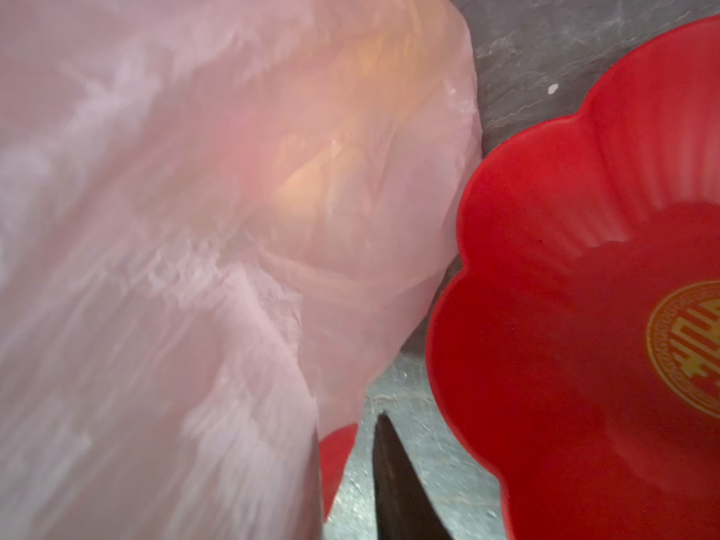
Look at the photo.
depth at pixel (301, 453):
7.8 cm
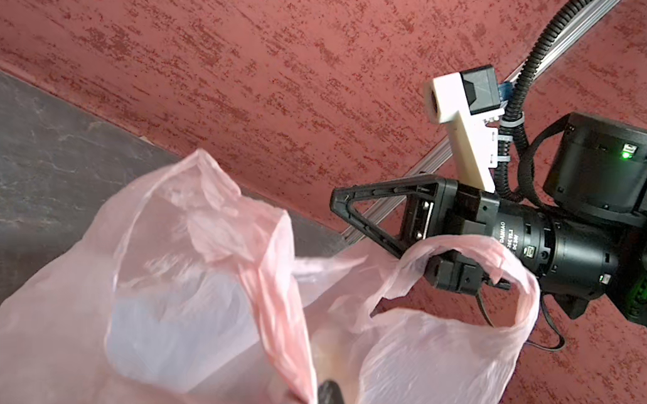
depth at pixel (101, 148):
65.5 cm
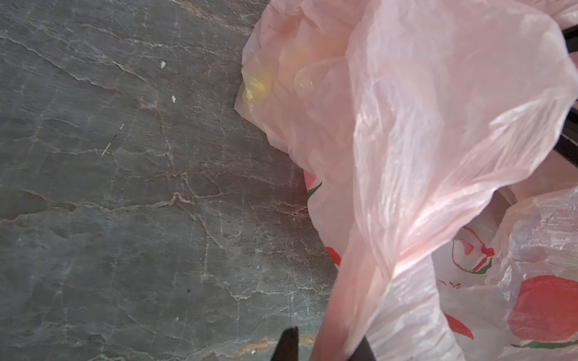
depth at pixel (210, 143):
24.7 cm
